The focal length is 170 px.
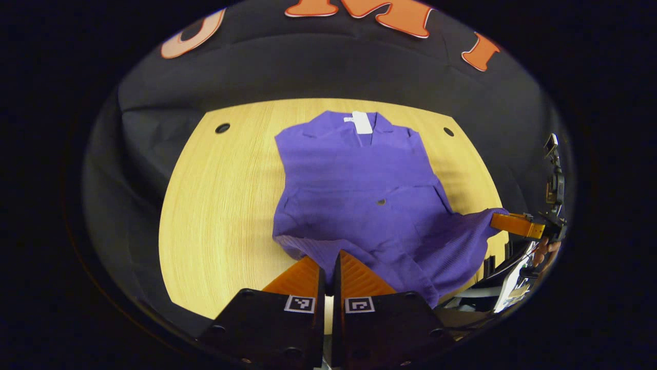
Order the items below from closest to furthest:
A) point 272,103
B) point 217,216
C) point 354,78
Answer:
point 217,216 < point 354,78 < point 272,103

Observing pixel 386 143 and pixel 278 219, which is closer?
pixel 278 219

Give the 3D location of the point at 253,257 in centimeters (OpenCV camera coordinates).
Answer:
(-15.3, 16.3, 29.1)

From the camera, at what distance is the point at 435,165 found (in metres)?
0.424

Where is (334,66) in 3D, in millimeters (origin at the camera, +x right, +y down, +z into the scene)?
(22, -399, 347)

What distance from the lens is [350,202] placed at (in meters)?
0.354

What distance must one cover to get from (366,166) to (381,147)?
0.097m

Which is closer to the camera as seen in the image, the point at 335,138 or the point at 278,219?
the point at 278,219

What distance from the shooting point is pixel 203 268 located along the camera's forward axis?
25.9cm

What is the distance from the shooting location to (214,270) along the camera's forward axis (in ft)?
0.865

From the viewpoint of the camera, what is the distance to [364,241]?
0.316 metres

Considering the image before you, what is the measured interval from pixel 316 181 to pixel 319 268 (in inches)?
10.88

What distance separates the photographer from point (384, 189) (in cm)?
37.0

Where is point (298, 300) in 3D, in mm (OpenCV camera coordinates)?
(-14, 66, 65)

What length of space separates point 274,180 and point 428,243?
15.49 inches

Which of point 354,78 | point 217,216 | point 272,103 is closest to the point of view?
point 217,216

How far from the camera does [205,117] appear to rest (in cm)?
48.1

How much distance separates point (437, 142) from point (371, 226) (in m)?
0.439

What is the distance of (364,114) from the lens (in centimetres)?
48.9

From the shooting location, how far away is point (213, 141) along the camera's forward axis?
0.428 meters

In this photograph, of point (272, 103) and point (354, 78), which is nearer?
point (354, 78)

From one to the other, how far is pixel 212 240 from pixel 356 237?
326 millimetres

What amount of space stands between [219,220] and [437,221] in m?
0.525
